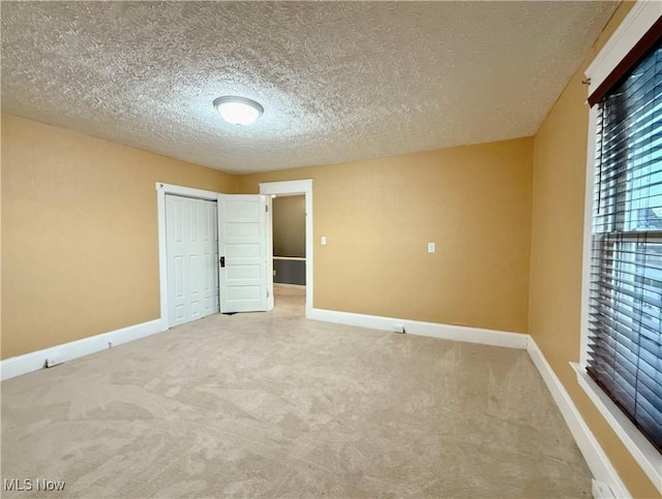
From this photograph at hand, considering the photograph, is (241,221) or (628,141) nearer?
(628,141)

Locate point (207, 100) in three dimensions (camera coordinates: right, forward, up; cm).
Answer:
(-98, 225, 118)

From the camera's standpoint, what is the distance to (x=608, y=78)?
1409 millimetres

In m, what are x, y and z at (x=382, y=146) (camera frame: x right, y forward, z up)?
(0.62, 3.45, 1.25)

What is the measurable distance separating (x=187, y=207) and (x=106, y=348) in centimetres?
209

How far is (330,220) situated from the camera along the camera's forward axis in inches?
171

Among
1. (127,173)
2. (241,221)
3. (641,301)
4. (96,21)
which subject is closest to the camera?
(641,301)

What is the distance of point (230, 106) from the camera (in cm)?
222

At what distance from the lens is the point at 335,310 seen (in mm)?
4355

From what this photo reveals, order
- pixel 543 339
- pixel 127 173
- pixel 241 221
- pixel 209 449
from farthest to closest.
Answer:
pixel 241 221 → pixel 127 173 → pixel 543 339 → pixel 209 449

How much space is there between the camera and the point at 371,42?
1603mm

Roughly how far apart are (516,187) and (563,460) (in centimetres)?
260

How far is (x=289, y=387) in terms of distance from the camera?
2426 mm

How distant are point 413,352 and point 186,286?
3.33 meters

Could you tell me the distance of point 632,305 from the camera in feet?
4.16

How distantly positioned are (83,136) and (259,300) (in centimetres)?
311

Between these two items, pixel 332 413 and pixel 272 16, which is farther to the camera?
pixel 332 413

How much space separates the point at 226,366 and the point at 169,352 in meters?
0.82

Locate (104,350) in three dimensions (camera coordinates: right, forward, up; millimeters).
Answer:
(-2549, 3209, -1143)

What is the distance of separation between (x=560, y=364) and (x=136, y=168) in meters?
4.78

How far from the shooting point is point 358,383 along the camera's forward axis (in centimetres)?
250

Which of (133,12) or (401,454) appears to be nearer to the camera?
(133,12)

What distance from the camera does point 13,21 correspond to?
1.42 meters
